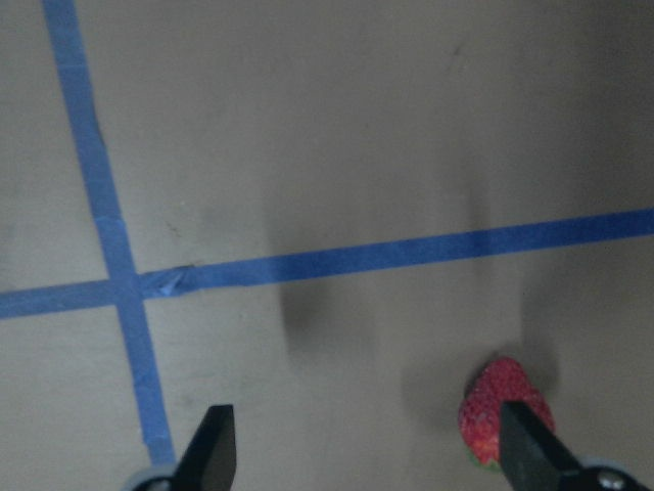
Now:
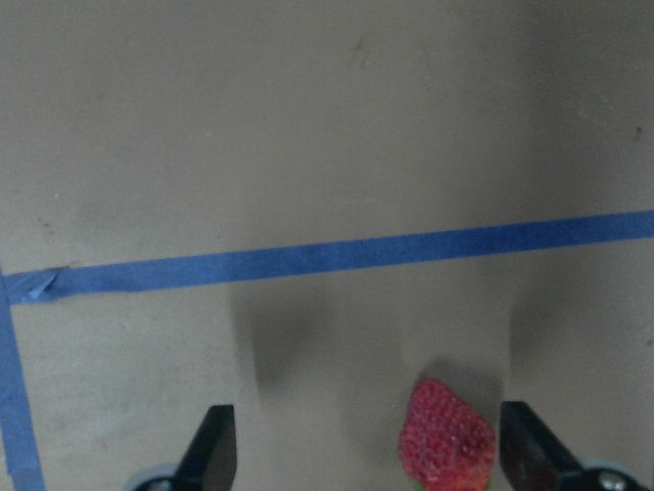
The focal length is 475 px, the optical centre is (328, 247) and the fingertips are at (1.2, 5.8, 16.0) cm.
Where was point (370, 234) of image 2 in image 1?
[464, 229]
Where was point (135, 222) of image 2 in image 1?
[251, 224]
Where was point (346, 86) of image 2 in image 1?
[444, 91]
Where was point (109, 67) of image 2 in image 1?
[226, 84]
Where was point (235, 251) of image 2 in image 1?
[340, 247]
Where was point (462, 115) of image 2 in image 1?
[555, 112]
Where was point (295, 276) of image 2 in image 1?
[395, 268]
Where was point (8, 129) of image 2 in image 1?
[140, 146]
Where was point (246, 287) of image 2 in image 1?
[352, 280]
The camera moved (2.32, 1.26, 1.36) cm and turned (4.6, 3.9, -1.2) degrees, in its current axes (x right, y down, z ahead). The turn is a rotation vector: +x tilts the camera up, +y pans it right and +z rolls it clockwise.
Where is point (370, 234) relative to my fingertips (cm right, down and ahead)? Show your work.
Match in image 1: (464, 229)
Lens distortion: small
With the camera's turn undone = (464, 229) rotated by (-4.6, -3.9, 1.2) degrees = (430, 270)
Parallax in x = 430 - 370 = 60 px
Pixels from centre = 430 - 328 = 102 px
Depth = (focal length * move right - pixels from centre * move ahead) / parallax = (475 * 2.32 - 102 * 1.36) / 60 = (1102 - 138.72) / 60 = 963.28 / 60 = 16.1 cm
Right of the camera = (x - centre x) * depth / focal length = (370 - 328) * 16.1 / 475 = 1.4 cm
Down from the camera = (y - centre y) * depth / focal length = (234 - 247) * 16.1 / 475 = -0.4 cm
From the fingertips = (right, down, depth) - fingertips = (1.4, -0.4, 16.1) - (1.2, 5.8, 16.0) = (0.2, -6.2, 0.1) cm
Is that point where the fingertips would close? no
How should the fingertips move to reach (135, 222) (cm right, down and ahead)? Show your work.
Match in image 1: (251, 224)
Lens distortion: small
With the camera's turn undone = (251, 224) rotated by (-4.6, -3.9, 1.2) degrees = (218, 260)
Parallax in x = 218 - 135 = 83 px
Pixels from centre = 218 - 328 = -110 px
Depth = (focal length * move right - pixels from centre * move ahead) / parallax = (475 * 2.32 - (-110) * 1.36) / 83 = (1102 - (-149.6)) / 83 = 1251.6 / 83 = 15.1 cm
Right of the camera = (x - centre x) * depth / focal length = (135 - 328) * 15.1 / 475 = -6.1 cm
Down from the camera = (y - centre y) * depth / focal length = (222 - 247) * 15.1 / 475 = -0.8 cm
From the fingertips = (right, down, depth) - fingertips = (-6.1, -0.8, 15.1) - (1.2, 5.8, 16.0) = (-7.3, -6.6, -0.9) cm
Is that point where the fingertips would close? no
